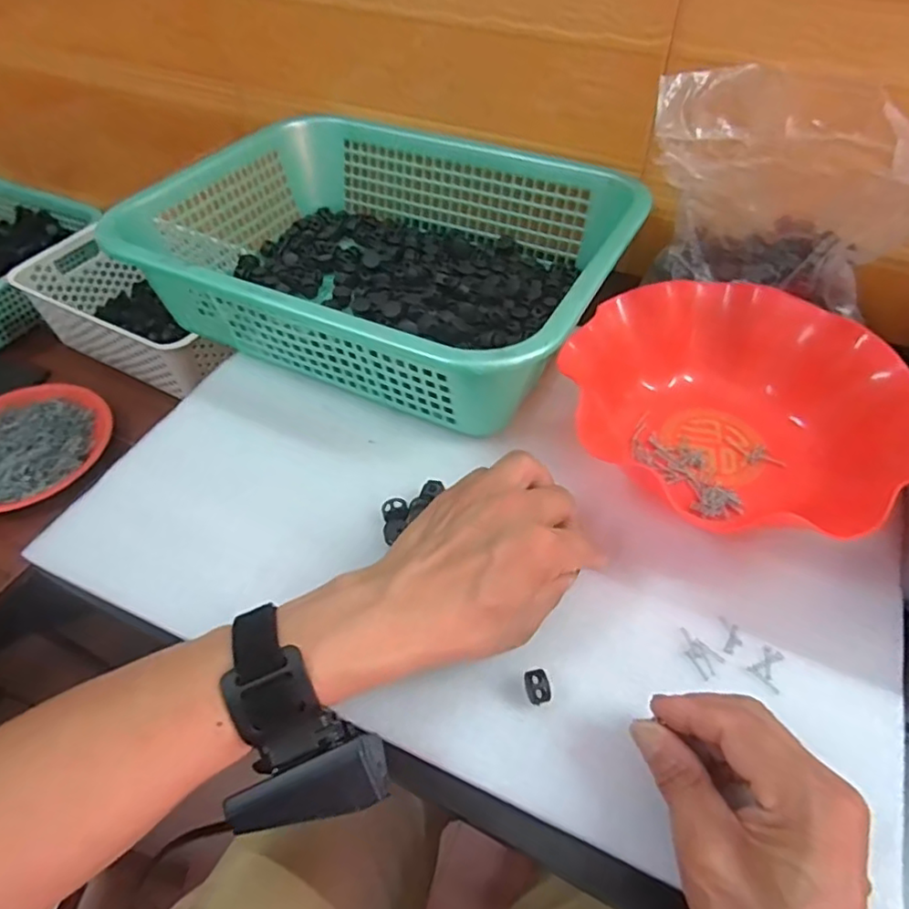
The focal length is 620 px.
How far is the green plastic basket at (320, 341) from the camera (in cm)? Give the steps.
Endpoints: (105, 213), (543, 373)
Physical span: about 39.9 cm
Apparent span = sqrt((543 - 105)^2 + (373 - 213)^2) = 466 px
Distance = focal length * physical span / apparent span = 620 * 39.9 / 466 = 53.1 cm
